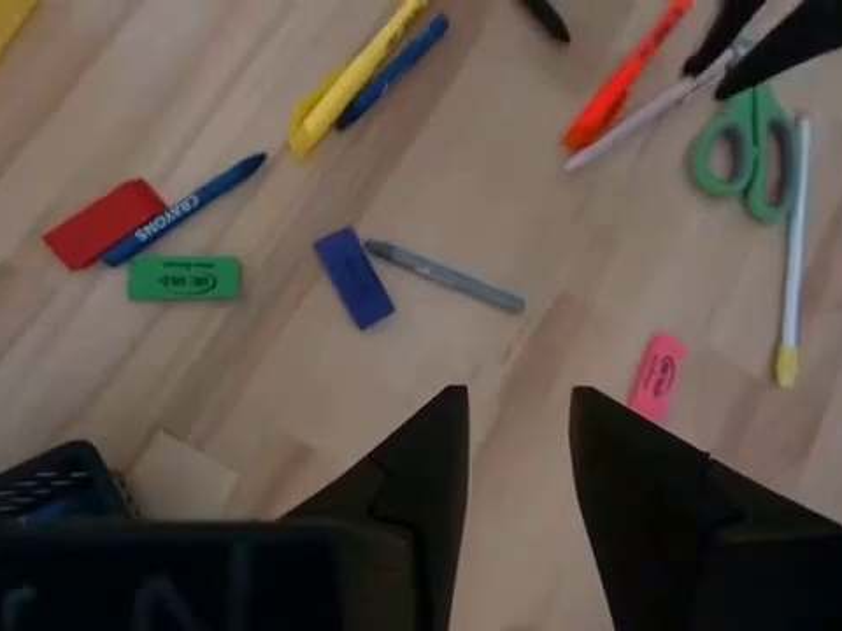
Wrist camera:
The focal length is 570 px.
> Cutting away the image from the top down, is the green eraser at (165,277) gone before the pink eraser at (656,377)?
yes
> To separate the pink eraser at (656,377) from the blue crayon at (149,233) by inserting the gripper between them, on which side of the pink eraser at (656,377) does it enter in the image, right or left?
left
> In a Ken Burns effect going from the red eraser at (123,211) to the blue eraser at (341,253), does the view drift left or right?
right
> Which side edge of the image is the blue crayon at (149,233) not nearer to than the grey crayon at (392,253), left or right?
right
